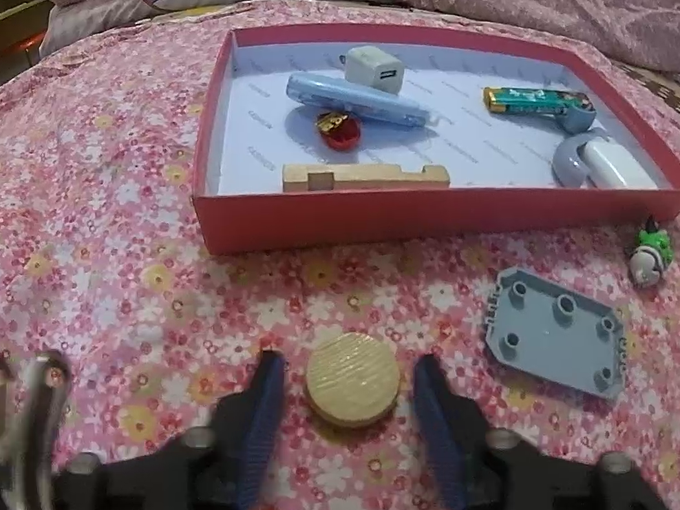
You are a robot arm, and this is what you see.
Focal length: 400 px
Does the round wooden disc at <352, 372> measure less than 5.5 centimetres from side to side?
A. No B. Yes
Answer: B
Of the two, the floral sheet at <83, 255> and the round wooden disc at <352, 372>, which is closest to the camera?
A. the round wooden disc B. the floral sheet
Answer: A
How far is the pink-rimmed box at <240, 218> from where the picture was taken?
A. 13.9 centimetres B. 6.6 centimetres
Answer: A
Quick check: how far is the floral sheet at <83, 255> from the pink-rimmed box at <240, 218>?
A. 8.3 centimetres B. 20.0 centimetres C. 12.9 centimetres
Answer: A
